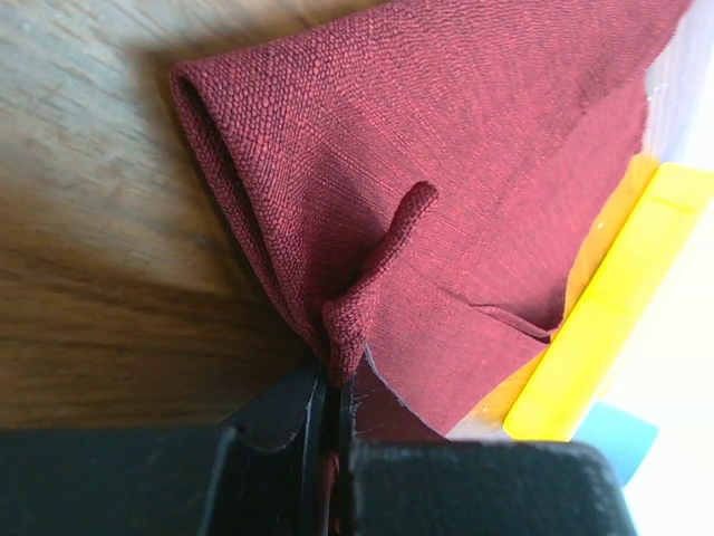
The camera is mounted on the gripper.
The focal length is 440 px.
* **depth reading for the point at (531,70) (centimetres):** 15.7
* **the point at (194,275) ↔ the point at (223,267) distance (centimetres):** 0.8
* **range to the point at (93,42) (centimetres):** 6.9
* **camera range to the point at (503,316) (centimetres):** 25.7
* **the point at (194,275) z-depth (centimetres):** 10.2
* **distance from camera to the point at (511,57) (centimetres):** 14.1
